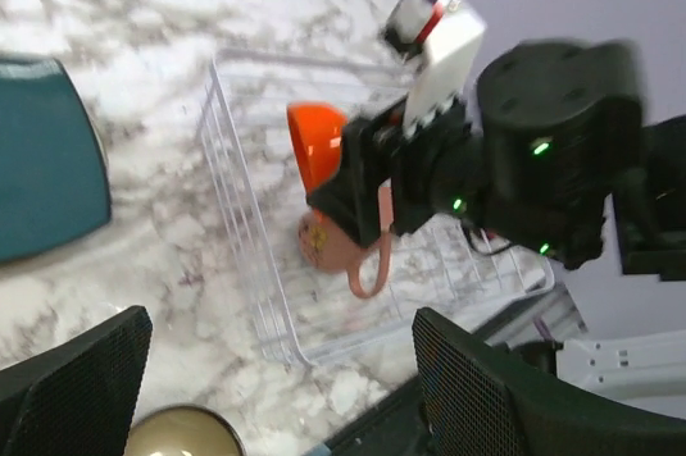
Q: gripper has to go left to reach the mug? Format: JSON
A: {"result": false}
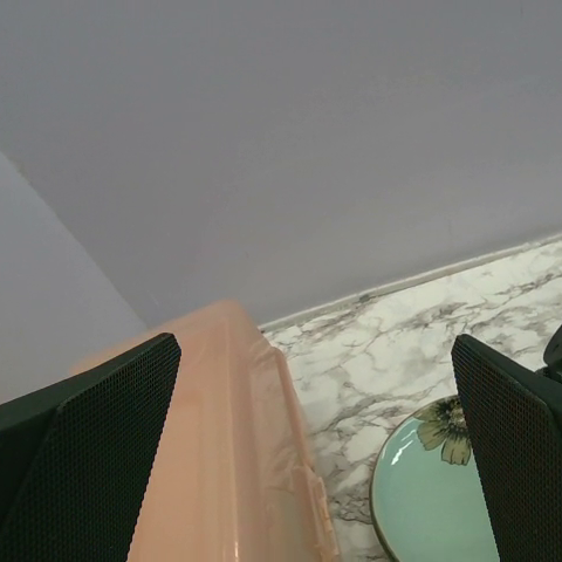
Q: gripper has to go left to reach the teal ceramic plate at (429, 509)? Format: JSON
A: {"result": false}
